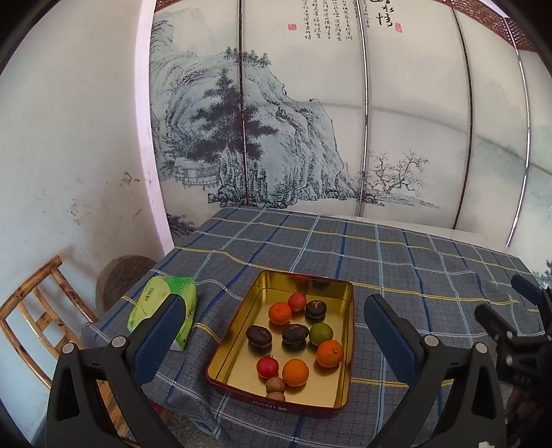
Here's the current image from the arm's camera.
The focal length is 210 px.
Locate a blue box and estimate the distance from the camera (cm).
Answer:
no blue box visible
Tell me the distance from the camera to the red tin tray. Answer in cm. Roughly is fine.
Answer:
17 centimeters
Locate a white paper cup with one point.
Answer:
not in frame
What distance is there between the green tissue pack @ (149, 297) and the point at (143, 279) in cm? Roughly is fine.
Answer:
17 centimeters
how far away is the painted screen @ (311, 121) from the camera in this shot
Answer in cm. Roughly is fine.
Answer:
74 centimeters
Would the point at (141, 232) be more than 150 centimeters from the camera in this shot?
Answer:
nope
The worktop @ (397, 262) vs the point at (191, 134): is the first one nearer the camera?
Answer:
yep
